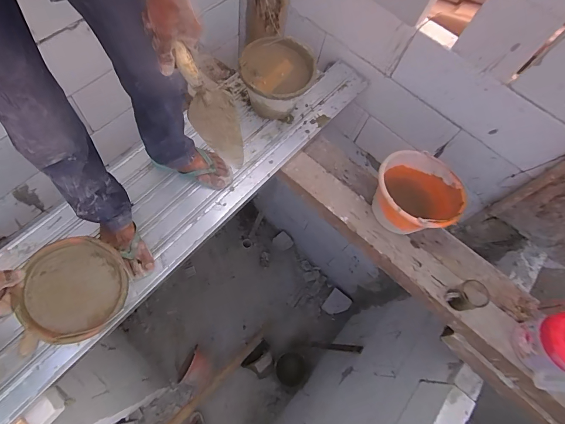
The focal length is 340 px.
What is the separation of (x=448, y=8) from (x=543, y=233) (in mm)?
1066

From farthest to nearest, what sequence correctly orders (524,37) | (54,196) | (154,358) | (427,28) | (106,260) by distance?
(154,358), (54,196), (427,28), (524,37), (106,260)

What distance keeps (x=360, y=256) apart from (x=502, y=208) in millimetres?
1073

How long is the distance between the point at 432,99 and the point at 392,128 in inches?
8.21

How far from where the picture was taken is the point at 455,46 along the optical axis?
3.397 ft

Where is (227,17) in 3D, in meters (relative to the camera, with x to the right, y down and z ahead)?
(-0.233, -0.801, 1.366)

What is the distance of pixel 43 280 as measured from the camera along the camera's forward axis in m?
0.744

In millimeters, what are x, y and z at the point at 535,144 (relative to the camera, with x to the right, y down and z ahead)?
(712, -194, 1039)

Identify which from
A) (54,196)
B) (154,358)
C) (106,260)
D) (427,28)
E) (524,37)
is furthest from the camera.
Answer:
(154,358)

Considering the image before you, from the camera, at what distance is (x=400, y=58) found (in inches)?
45.83

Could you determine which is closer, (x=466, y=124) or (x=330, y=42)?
(x=466, y=124)

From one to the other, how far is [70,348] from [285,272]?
83.09 inches

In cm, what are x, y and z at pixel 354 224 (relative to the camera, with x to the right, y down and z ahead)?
(21.2, 3.8, 107.2)

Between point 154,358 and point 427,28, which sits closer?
point 427,28

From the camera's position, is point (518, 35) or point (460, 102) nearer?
point (518, 35)

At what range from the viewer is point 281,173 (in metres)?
1.147

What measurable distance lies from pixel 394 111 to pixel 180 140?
83.1 cm

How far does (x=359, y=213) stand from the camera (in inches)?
42.89

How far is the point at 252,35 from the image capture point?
148.1cm

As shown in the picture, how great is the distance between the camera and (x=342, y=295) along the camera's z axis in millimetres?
2811

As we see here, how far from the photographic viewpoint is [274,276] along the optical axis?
284.4cm

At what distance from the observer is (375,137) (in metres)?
1.452

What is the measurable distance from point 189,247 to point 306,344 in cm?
179.5
